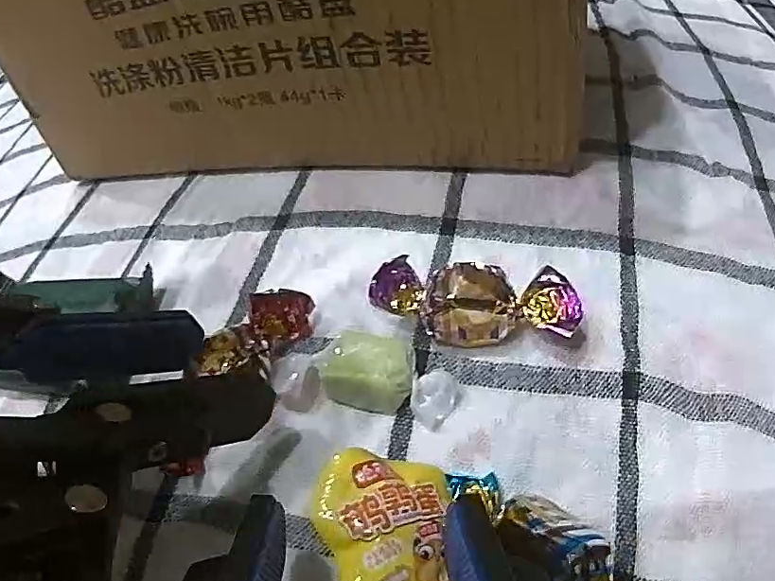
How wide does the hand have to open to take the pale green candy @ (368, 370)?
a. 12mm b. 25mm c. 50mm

b.

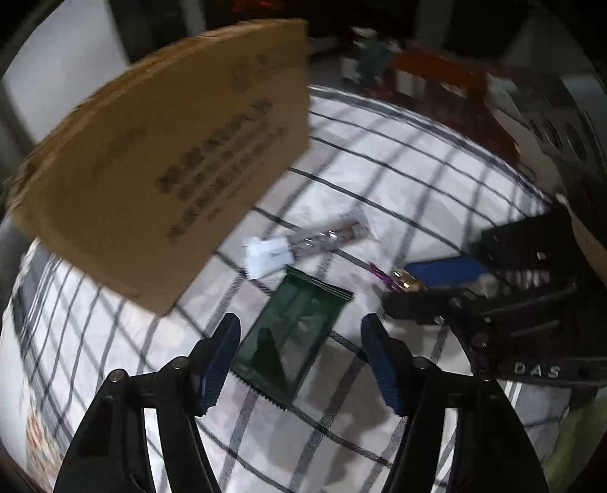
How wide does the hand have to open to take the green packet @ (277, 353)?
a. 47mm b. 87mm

a.

